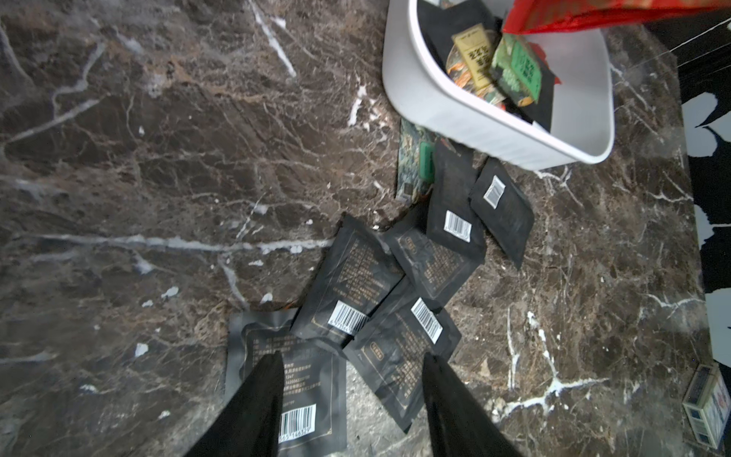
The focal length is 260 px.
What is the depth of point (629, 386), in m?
0.321
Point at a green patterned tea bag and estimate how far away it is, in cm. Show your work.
Location: (411, 165)
Edges: (397, 159), (432, 162)
Size in the image = sqrt((432 - 397)**2 + (162 - 159)**2) = 35 px
Actual size ~ 3.3 cm
Depth = focal length * actual size / size in the image = 260 * 3.3 / 35 = 24.5 cm
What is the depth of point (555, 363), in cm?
27.4
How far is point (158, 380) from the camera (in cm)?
14.4
